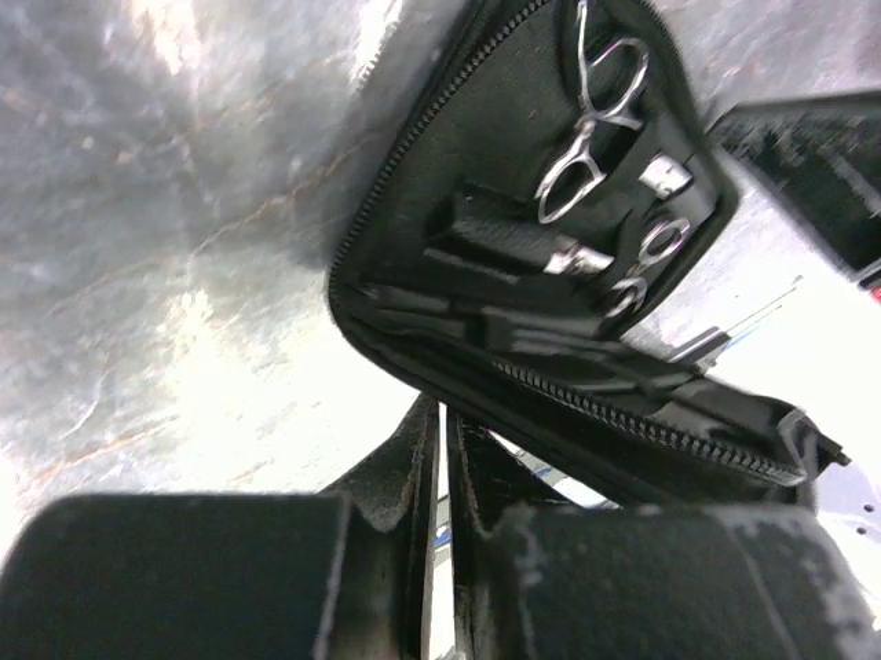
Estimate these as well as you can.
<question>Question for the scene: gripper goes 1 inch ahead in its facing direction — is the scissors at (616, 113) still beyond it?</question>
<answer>yes</answer>
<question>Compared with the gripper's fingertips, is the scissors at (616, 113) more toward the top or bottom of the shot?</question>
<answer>top</answer>
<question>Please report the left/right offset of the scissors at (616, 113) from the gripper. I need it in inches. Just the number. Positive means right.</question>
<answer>2.1</answer>
